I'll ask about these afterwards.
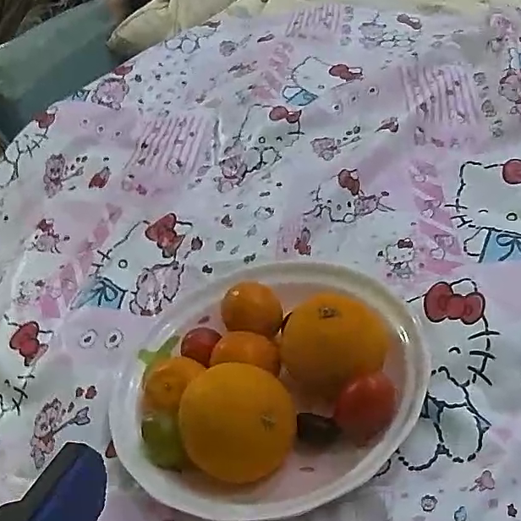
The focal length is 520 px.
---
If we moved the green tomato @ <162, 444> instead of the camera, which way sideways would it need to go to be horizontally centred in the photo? Right.
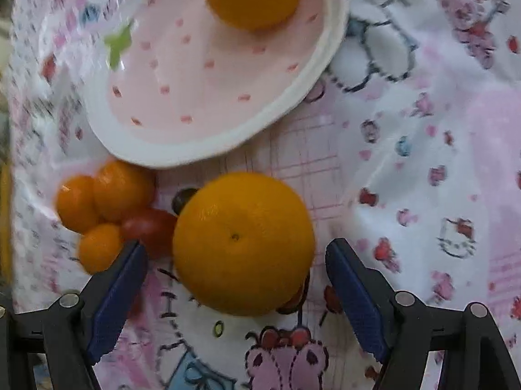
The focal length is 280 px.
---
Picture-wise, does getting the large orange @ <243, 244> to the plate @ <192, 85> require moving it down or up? Up.
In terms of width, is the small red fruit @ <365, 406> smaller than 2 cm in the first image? No.
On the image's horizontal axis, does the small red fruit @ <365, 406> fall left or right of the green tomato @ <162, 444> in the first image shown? Right.
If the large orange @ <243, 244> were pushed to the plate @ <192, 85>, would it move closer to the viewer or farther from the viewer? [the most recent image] Farther.
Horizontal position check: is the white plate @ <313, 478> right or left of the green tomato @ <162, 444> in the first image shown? Right.
